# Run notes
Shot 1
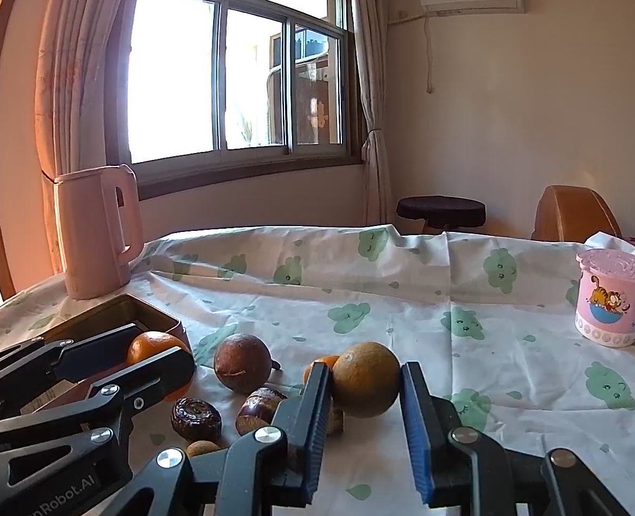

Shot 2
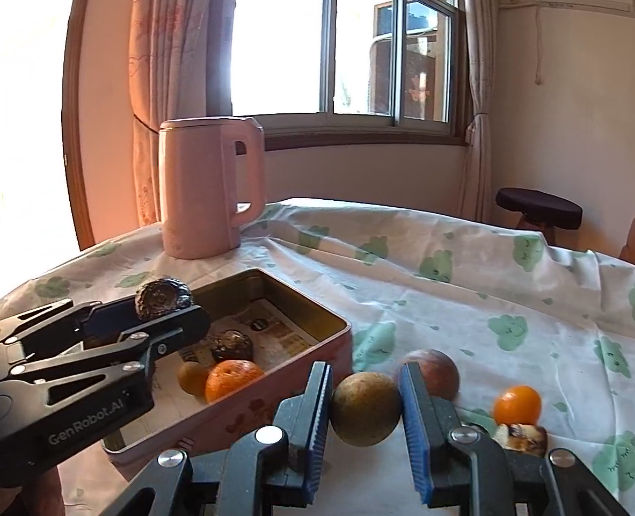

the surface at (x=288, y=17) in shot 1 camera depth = 165.3 cm.
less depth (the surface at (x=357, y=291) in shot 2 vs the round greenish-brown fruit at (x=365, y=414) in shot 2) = The round greenish-brown fruit at (x=365, y=414) in shot 2.
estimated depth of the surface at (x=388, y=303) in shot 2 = 35.2 cm.
